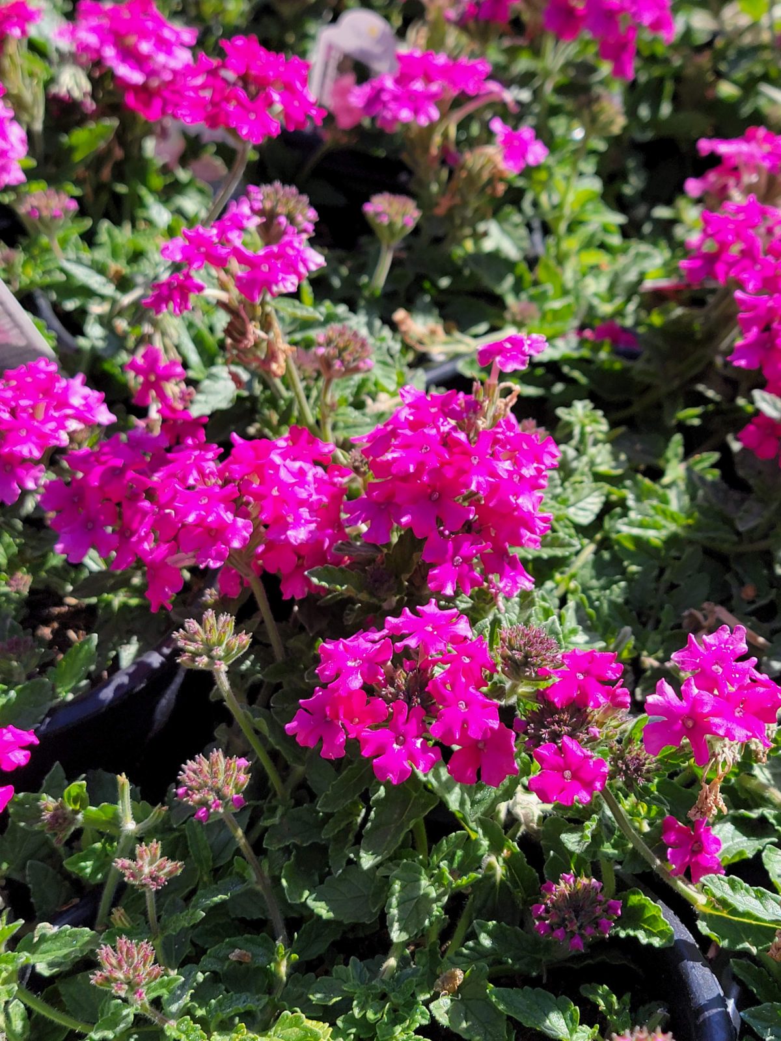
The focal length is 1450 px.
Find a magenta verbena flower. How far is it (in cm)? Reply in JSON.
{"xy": [411, 700], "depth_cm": 37.0}
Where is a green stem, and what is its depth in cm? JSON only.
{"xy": [120, 850], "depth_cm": 39.9}
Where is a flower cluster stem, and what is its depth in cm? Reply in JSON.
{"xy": [258, 877], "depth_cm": 40.4}
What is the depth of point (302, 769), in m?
0.42
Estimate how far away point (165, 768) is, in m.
0.48
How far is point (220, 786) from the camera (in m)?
0.38
